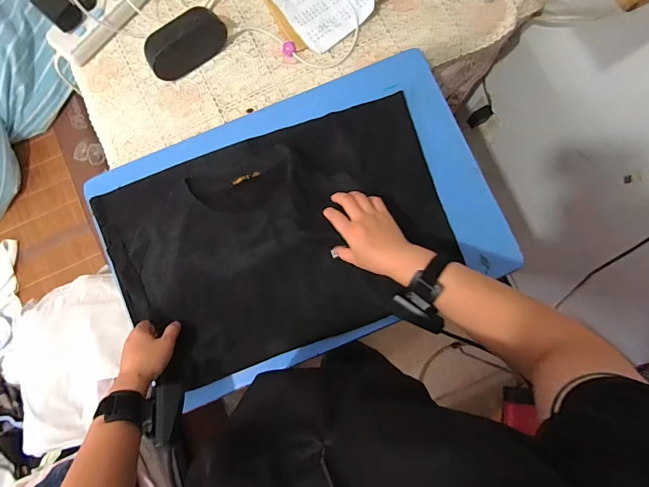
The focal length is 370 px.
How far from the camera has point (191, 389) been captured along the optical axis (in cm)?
52.9

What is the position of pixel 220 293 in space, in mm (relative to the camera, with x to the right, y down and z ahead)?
(-162, 77, 562)

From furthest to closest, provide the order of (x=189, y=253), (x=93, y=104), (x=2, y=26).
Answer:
(x=2, y=26) → (x=93, y=104) → (x=189, y=253)

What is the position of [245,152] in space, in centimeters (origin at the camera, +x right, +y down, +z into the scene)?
(-12.8, -14.4, 58.4)

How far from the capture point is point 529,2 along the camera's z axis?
67.9 centimetres

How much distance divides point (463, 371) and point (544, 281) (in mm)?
439

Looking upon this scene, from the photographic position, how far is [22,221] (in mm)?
912

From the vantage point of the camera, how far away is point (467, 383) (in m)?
1.322

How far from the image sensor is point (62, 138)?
93.4 centimetres

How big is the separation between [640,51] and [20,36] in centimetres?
126.9

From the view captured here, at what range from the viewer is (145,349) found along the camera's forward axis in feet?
1.552

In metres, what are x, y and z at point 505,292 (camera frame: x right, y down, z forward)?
(0.186, 0.051, 0.403)

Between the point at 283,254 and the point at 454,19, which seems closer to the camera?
the point at 283,254

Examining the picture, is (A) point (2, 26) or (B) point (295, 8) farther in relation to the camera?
(A) point (2, 26)

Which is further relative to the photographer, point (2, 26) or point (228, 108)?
point (2, 26)

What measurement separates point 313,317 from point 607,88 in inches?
25.95

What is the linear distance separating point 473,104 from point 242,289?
0.818m

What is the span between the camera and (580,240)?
2.938ft

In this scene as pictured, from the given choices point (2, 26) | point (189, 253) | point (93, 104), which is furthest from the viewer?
point (2, 26)

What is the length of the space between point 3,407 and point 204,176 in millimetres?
819

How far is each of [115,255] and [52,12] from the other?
397 millimetres

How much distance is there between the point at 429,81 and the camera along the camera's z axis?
0.621 meters

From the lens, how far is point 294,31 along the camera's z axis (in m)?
0.646
